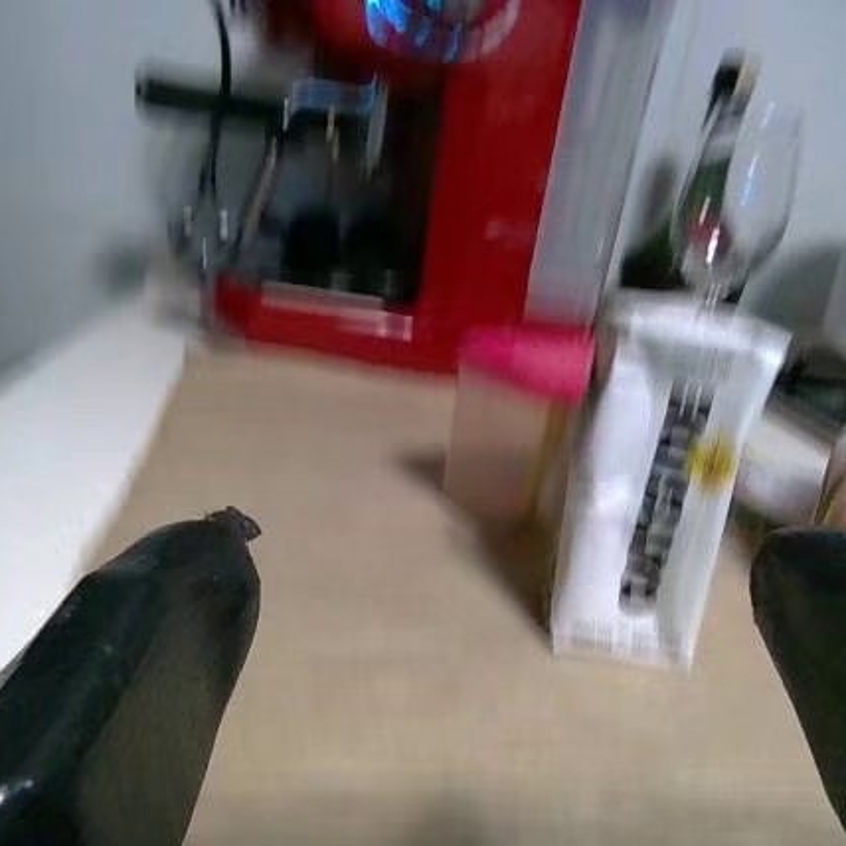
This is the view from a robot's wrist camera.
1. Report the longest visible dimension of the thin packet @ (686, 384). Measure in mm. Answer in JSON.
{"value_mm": 99}
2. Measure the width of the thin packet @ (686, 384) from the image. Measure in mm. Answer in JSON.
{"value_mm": 43}
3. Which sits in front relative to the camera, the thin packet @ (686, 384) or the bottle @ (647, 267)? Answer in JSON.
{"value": "thin packet"}
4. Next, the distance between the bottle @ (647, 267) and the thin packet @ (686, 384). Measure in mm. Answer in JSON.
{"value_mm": 453}
